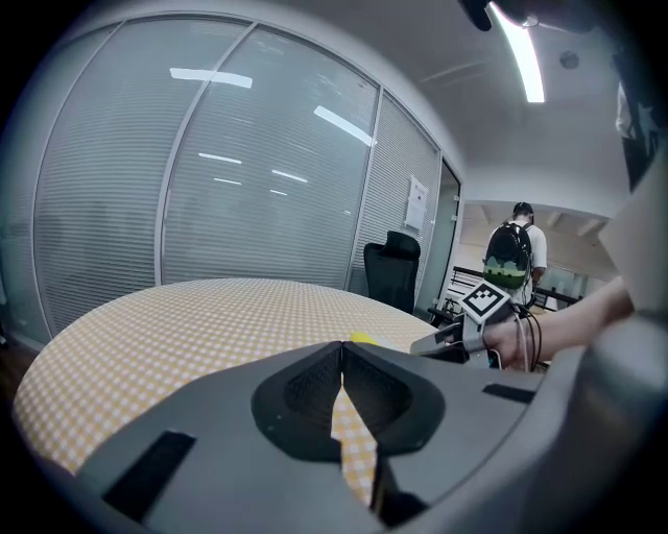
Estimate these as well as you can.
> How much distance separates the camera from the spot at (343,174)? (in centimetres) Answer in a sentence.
The camera is separated from the spot at (343,174) by 89.2 cm.
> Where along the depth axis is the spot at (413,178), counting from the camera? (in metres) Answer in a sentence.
From the lens, the spot at (413,178) is about 1.245 m away.
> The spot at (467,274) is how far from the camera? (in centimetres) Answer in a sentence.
In this image, the depth of the spot at (467,274) is roughly 232.1 cm.
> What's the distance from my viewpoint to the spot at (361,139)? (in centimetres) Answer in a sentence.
Measured from the camera, the spot at (361,139) is 89.3 cm away.
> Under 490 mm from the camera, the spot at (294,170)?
no
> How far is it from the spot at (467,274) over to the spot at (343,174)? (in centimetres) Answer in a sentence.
The actual distance between the spot at (467,274) and the spot at (343,174) is close to 278.7 cm.
